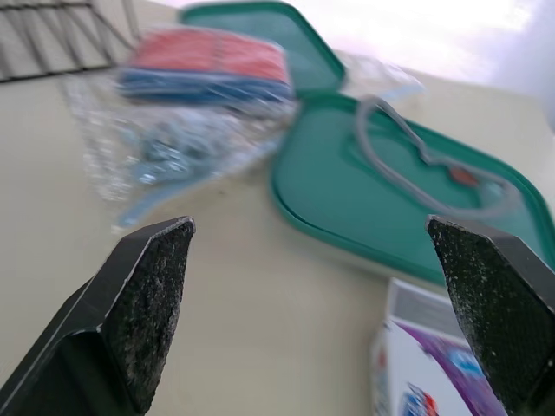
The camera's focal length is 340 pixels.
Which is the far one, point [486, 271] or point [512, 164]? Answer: point [512, 164]
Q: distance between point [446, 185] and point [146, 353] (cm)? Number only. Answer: 32.9
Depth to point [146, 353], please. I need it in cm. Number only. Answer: 6.8
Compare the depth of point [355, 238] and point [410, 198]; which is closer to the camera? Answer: point [355, 238]
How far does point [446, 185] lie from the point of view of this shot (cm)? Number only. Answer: 33.1
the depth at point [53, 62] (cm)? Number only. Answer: 37.1
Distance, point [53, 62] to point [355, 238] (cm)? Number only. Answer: 37.6
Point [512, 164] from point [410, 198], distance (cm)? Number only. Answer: 17.7
